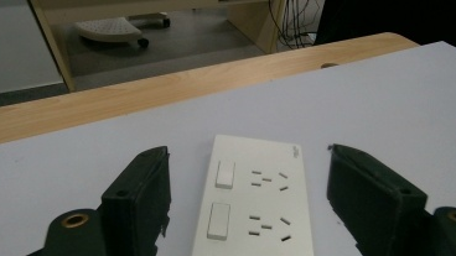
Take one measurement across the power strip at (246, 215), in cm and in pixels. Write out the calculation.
Real size ≈ 8.5 cm
Edge pixels: (200, 215), (309, 215)
Apparent size = 309 - 200 = 109 px
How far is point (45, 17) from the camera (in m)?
1.060
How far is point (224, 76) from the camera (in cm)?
41.7
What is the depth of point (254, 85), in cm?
36.7
